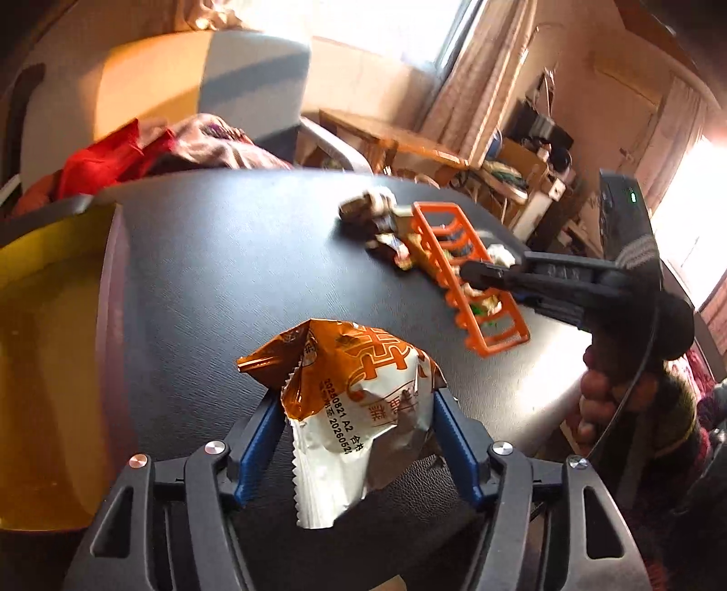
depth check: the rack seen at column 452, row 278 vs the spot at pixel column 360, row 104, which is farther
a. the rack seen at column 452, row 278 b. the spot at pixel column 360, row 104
b

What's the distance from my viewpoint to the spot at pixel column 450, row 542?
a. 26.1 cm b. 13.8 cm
b

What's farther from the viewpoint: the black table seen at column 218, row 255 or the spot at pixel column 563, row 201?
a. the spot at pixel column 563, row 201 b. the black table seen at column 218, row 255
a

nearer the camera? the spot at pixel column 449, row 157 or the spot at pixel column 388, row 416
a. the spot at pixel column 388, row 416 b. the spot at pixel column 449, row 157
a

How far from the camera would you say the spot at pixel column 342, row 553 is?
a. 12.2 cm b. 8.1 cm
a

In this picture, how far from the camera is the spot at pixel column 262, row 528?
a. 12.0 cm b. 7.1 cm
a

